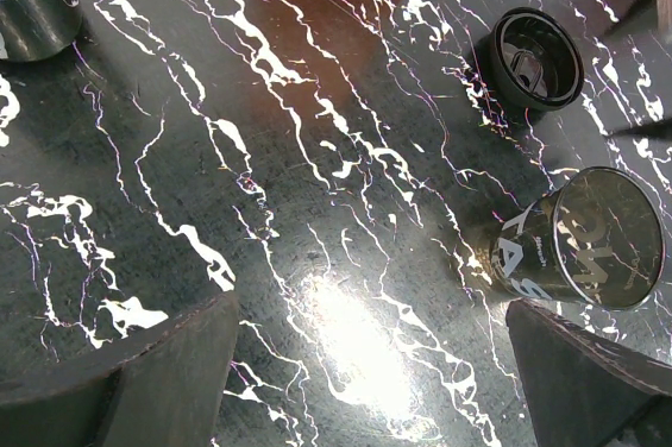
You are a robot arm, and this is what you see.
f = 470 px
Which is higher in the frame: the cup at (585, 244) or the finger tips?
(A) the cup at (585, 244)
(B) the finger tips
A
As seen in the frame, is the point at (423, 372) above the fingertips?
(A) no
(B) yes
A
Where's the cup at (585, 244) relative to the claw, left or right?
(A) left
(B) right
B
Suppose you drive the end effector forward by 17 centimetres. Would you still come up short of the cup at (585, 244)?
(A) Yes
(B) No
B
